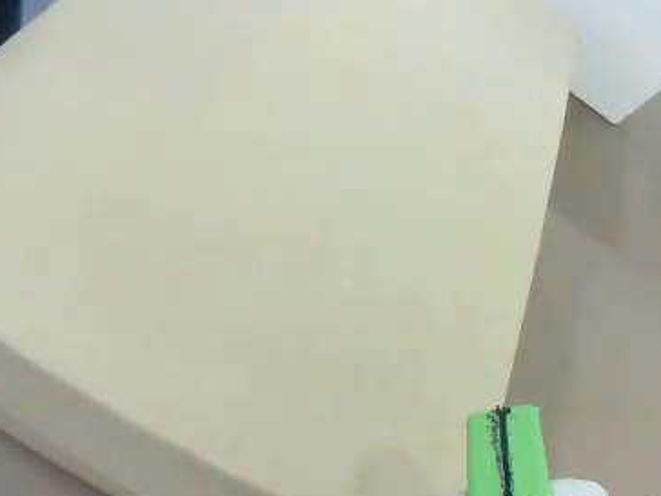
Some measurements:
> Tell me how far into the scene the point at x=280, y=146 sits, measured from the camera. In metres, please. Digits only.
0.234
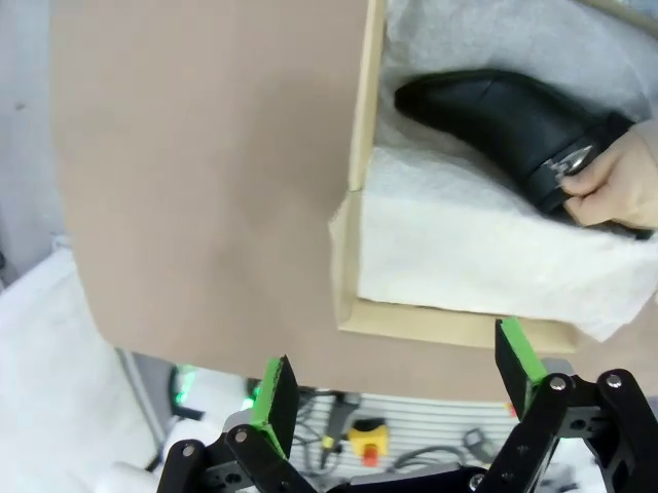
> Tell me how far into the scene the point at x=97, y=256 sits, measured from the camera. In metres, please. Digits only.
0.510
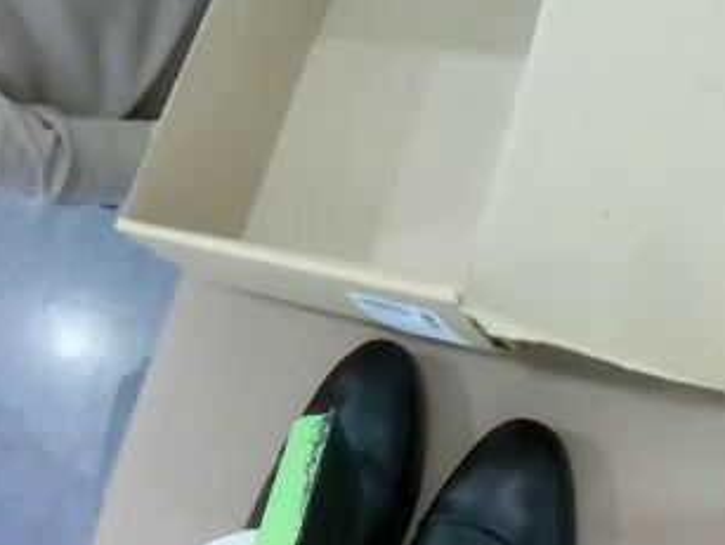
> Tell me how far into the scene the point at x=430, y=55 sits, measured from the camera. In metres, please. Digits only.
0.574
